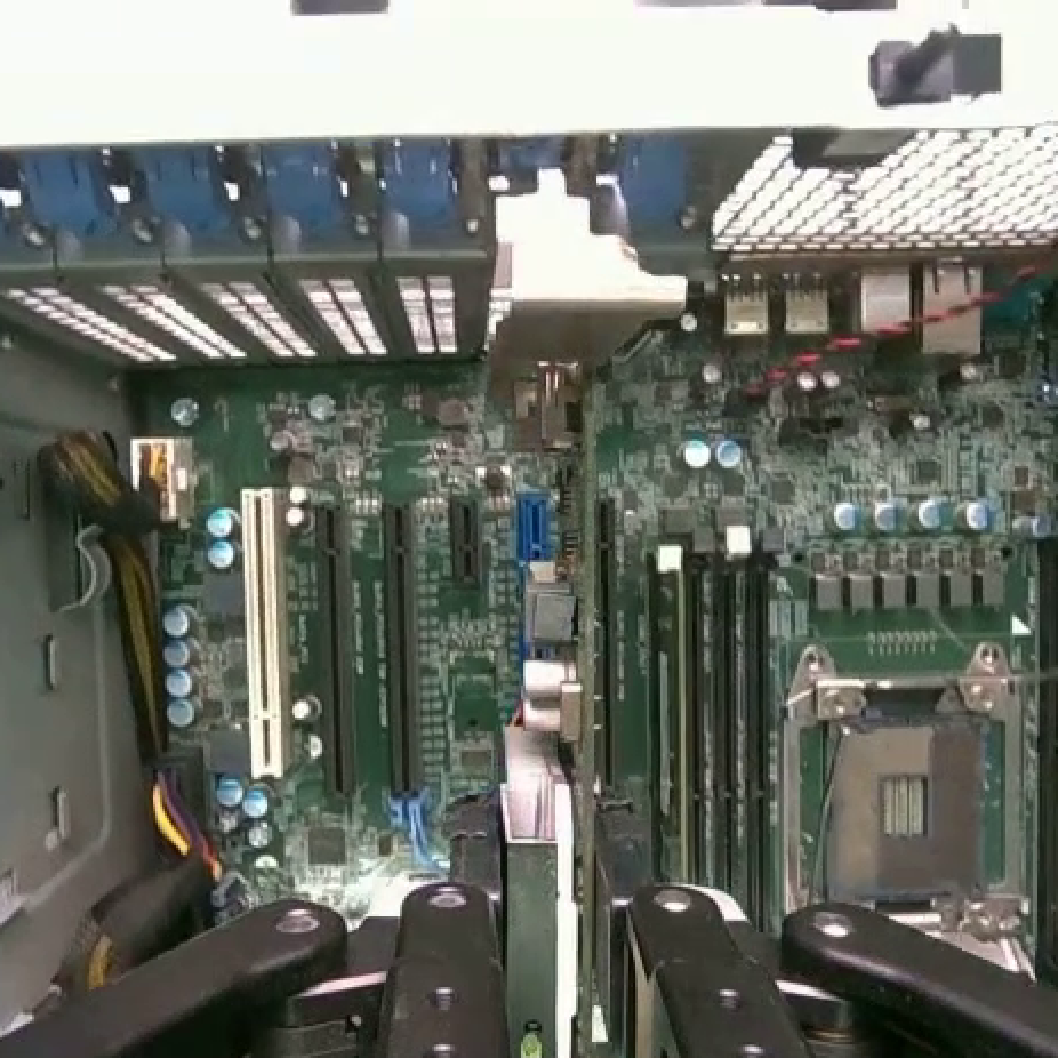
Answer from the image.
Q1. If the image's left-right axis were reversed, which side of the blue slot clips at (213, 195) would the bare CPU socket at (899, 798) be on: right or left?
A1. left

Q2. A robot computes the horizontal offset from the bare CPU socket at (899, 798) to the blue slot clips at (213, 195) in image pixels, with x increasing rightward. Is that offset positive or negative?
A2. negative

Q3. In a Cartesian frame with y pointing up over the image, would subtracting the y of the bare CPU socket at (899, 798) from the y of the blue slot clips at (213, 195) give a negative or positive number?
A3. positive

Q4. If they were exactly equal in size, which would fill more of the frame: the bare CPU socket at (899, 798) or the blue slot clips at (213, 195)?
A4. the blue slot clips

